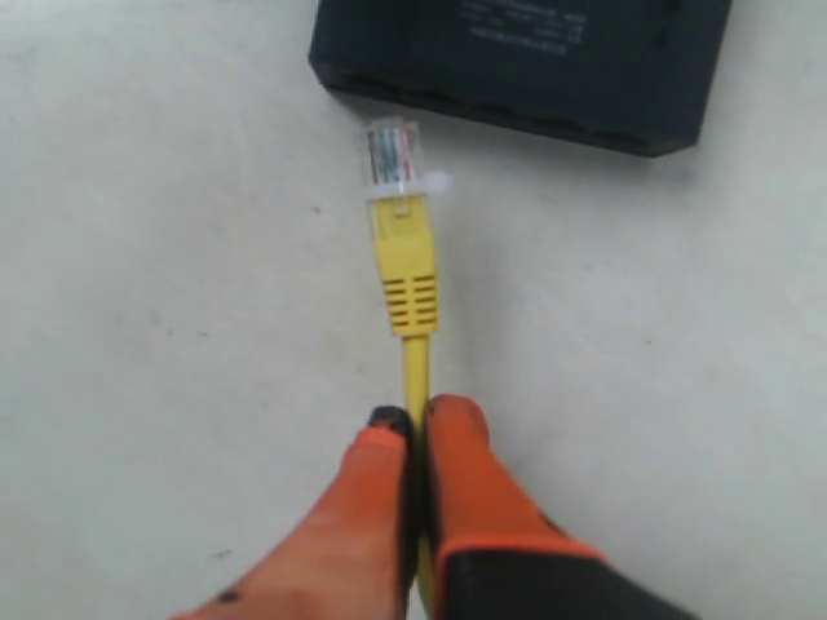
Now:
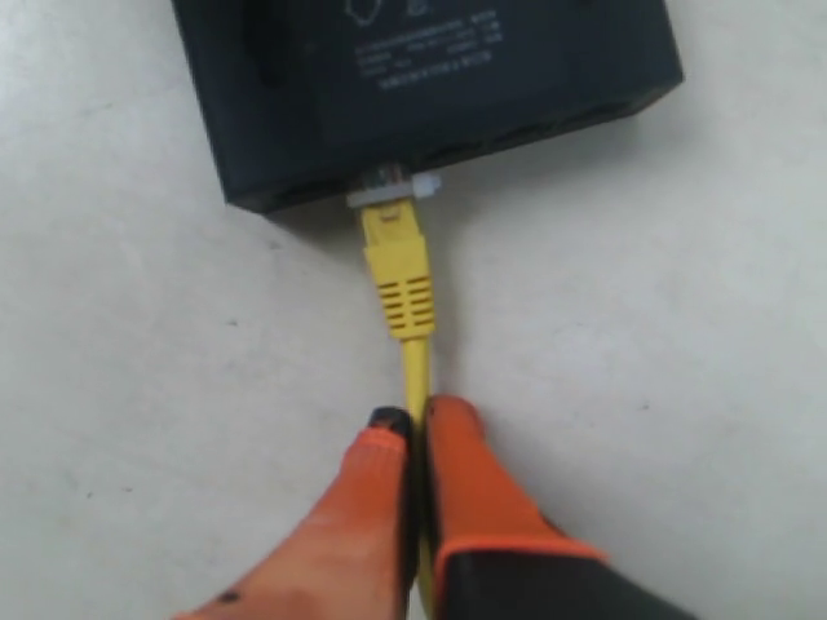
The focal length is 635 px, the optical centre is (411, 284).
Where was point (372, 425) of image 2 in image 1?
on the gripper
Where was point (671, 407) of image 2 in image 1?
[669, 354]
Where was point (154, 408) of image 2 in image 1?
[234, 275]
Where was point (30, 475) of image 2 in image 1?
[117, 312]
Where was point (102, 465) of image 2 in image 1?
[182, 315]
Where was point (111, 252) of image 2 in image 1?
[220, 133]
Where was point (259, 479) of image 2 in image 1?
[313, 351]
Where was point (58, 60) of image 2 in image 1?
out of view
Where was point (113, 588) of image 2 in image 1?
[173, 420]
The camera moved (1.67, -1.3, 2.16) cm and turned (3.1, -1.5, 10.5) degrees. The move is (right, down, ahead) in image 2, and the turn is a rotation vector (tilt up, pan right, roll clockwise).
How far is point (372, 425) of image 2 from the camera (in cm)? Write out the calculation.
Match in image 1: it moves with the camera, so can't triangulate
Depth by eye ≈ 10.7 cm
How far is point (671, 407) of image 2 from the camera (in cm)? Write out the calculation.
Match in image 1: (669, 354)
Lens distortion: small
Corrected for the turn = (669, 354) rotated by (-3.1, 1.5, -10.5) degrees = (702, 339)
Shift in y = 339 - 407 = -68 px
Pixels from centre = 339 - 284 = 55 px
Depth = (focal length · move down - pixels from centre · move ahead) / shift = (635 · (-1.3) - 55 · 2.16) / (-68) = (-825.5 - 118.8) / (-68) = -944.3 / (-68) = 13.9 cm
